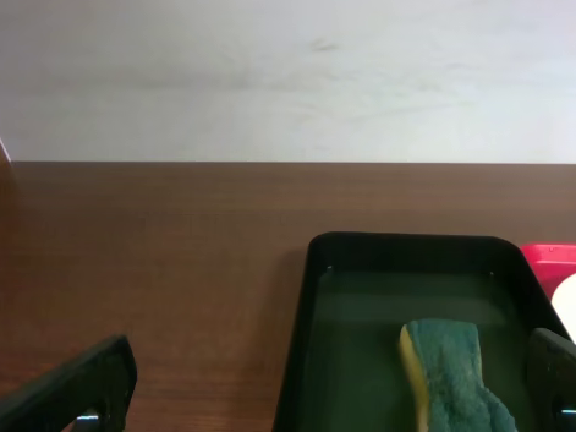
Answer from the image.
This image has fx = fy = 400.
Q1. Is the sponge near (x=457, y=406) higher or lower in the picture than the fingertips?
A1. Lower

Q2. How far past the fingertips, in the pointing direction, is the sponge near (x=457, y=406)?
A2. 3.4 inches

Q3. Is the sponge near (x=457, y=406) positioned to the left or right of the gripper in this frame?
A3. Right

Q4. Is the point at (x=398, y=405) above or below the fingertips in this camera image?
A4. Below

